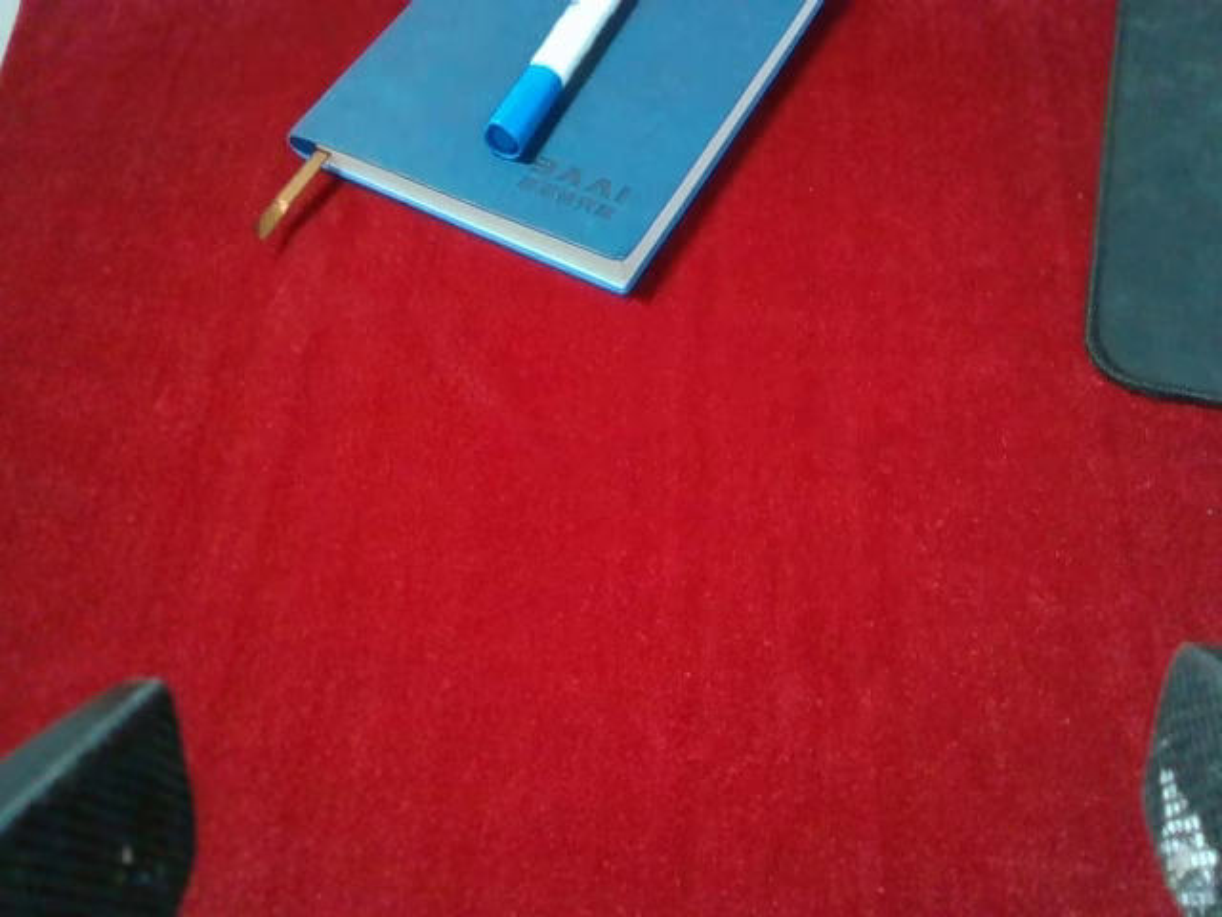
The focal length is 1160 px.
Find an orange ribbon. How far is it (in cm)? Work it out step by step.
Position in the image: (291, 197)
Opposite edges: (258, 234), (323, 149)
Size in pixels = √((323 − 258)² + (234 − 149)²) = 107 px
True size ≈ 4.4 cm
Distance = focal length × true size / size in pixels = 1160 × 4.4 / 107 = 47.7 cm
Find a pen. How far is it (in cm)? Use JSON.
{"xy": [554, 79], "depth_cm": 46.6}
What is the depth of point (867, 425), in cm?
42.1
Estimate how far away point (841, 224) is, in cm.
47.1
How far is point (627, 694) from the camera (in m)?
0.37
